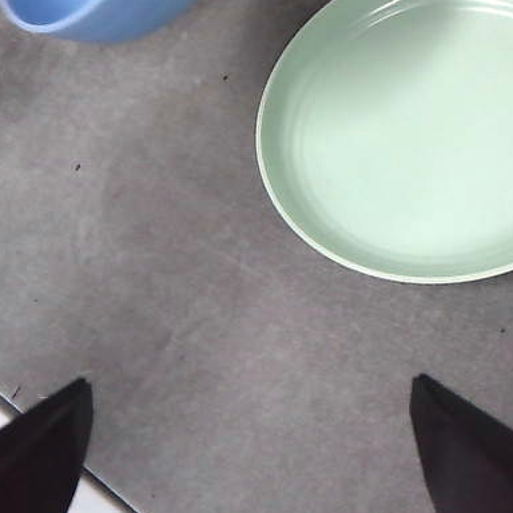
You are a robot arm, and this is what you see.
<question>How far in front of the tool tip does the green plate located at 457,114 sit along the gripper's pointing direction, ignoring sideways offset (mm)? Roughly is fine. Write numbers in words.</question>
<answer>two hundred forty-four millimetres</answer>
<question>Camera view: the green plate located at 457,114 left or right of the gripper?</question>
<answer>right</answer>
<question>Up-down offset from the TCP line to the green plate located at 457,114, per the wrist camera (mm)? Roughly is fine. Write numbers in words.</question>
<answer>up twenty-one millimetres</answer>
